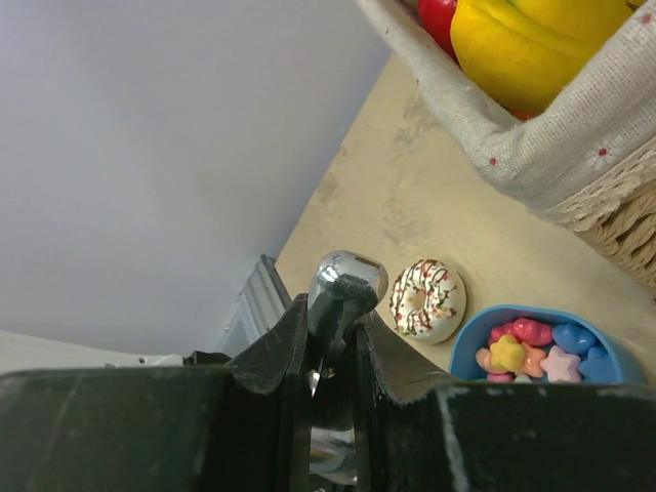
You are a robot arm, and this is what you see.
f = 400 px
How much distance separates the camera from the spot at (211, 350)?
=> The scene depth at the spot at (211, 350) is 28.0 inches.
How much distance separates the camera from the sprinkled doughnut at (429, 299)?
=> The scene depth at the sprinkled doughnut at (429, 299) is 12.4 inches.
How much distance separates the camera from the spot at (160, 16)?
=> The scene depth at the spot at (160, 16) is 18.1 inches.
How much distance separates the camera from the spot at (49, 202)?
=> The scene depth at the spot at (49, 202) is 20.1 inches.
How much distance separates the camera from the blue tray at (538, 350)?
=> The scene depth at the blue tray at (538, 350) is 9.9 inches.
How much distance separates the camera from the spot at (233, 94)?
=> The scene depth at the spot at (233, 94) is 20.8 inches.
